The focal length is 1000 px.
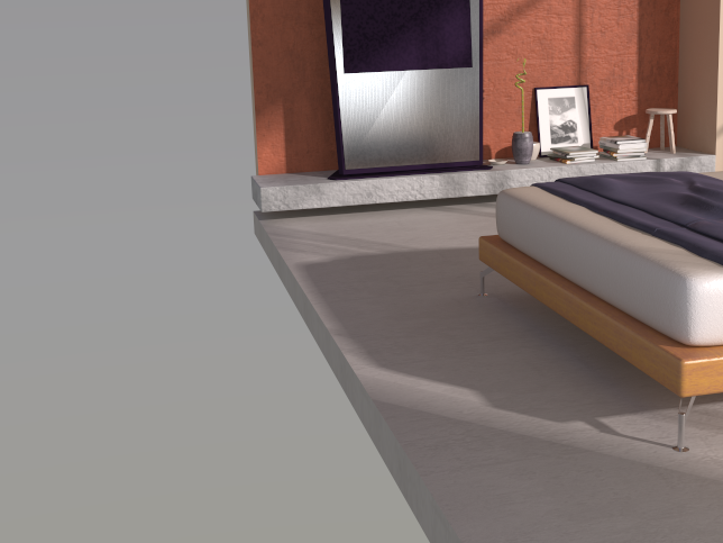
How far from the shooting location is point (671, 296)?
3.31 metres

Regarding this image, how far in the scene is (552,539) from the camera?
9.10 feet

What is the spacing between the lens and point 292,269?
579 cm

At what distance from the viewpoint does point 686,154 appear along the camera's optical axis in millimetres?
7760

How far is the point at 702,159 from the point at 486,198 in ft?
5.54

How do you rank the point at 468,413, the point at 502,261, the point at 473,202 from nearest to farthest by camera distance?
the point at 468,413 → the point at 502,261 → the point at 473,202

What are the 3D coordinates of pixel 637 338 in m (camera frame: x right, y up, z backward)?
(0.96, -0.23, -3.47)

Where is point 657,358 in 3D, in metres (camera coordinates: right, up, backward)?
(0.99, -0.29, -3.35)

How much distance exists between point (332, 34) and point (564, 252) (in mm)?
3458

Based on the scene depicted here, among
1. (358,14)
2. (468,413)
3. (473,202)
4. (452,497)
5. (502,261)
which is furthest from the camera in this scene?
(473,202)

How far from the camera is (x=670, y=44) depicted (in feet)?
26.3

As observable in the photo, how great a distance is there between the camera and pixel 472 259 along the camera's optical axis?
587 centimetres

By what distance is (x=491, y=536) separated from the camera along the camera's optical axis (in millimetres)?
2797

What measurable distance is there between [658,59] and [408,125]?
2327 mm

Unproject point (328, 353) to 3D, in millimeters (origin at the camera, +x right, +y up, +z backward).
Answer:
(-155, -382, -4697)

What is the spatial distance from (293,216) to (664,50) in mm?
3343

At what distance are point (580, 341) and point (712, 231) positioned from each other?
0.89 m

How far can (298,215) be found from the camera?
7356mm

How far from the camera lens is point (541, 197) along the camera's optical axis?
4.62 meters

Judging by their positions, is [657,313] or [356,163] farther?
[356,163]

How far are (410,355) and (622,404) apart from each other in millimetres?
960

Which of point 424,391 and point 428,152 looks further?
point 428,152

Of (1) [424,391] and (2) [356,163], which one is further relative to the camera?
(2) [356,163]
